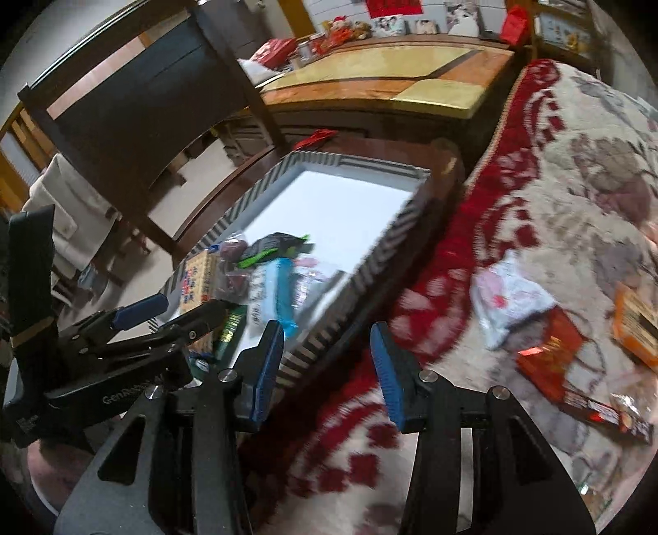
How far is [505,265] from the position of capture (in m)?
0.18

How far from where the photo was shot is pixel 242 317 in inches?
9.82

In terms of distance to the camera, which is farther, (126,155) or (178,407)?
(126,155)

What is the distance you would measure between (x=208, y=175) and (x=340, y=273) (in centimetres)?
183.9

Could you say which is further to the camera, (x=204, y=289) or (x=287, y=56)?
(x=287, y=56)

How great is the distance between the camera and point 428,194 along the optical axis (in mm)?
246

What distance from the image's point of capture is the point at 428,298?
218 mm

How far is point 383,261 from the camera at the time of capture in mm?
225

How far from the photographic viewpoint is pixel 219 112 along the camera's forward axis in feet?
1.26

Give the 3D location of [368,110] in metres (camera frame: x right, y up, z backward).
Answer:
(0.099, 0.369, -0.503)

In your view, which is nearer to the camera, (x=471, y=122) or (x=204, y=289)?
(x=204, y=289)

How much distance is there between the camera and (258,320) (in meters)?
0.20

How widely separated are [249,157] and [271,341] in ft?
4.56

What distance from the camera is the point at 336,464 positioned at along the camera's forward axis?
162 mm

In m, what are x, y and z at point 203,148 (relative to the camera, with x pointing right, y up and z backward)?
(-1.236, 1.216, -2.127)

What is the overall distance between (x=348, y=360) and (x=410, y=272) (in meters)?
0.10

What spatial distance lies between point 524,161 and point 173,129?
1.889 feet
